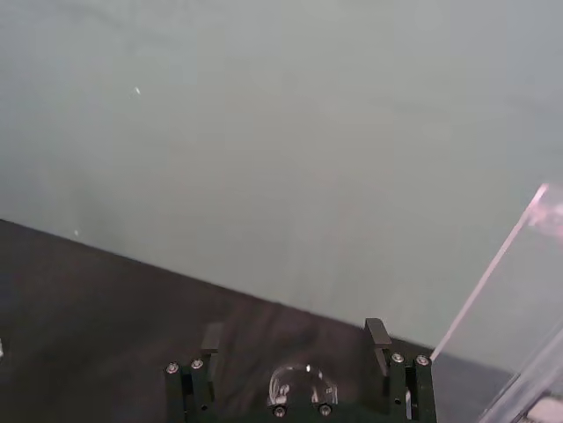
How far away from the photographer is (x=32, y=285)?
0.887 feet

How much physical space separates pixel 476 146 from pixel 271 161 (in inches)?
13.69

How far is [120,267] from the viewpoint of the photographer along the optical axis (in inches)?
12.08

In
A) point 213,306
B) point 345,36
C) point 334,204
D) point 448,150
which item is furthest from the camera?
point 334,204

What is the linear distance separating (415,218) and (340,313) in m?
0.289

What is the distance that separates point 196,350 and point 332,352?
109mm

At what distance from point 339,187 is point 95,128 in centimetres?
48.6

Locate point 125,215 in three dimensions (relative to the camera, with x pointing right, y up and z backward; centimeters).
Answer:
(-33.9, -0.6, -75.6)

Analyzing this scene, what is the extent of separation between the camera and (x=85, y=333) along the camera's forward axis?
0.245m

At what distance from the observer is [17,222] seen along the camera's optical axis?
82.2 cm

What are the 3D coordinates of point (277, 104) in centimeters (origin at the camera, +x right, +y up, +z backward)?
(-0.4, 18.5, -59.4)

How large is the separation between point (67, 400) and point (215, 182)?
0.508 m

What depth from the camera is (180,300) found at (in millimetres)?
293

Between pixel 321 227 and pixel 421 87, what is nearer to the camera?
pixel 421 87

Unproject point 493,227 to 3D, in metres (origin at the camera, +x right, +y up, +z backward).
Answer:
(0.386, -0.028, -0.624)

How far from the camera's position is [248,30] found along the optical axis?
549mm

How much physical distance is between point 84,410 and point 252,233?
1.747 ft

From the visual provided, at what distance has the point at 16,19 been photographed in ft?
1.976

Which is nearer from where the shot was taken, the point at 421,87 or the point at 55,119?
the point at 421,87

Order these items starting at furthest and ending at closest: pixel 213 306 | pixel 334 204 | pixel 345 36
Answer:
pixel 334 204, pixel 345 36, pixel 213 306

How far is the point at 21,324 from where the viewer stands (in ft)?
0.784

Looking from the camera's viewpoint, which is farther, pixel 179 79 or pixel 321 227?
pixel 321 227

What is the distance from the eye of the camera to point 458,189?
60.2 centimetres
